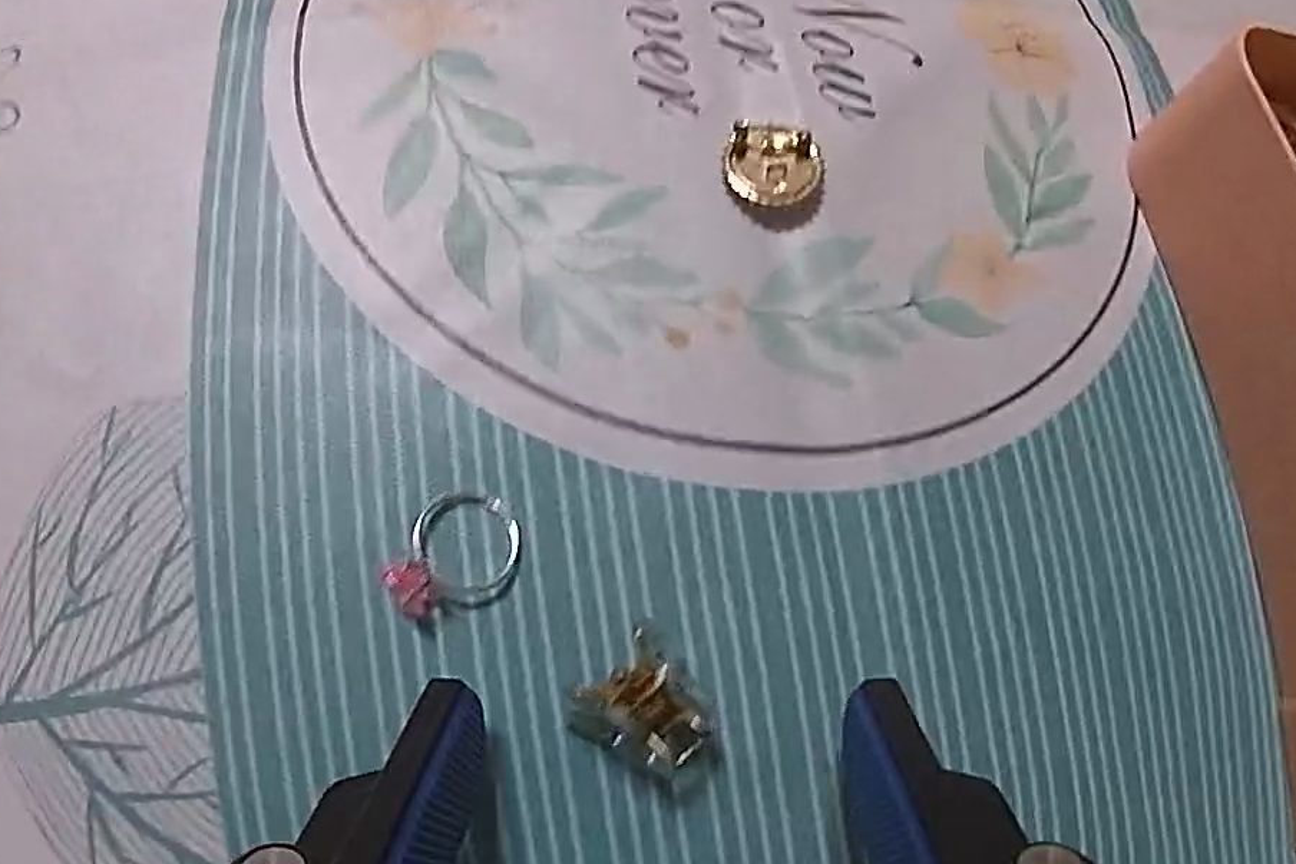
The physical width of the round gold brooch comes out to 19mm.
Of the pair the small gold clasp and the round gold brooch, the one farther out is the round gold brooch.
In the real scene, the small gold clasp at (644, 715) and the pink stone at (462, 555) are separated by 39mm, point to point.
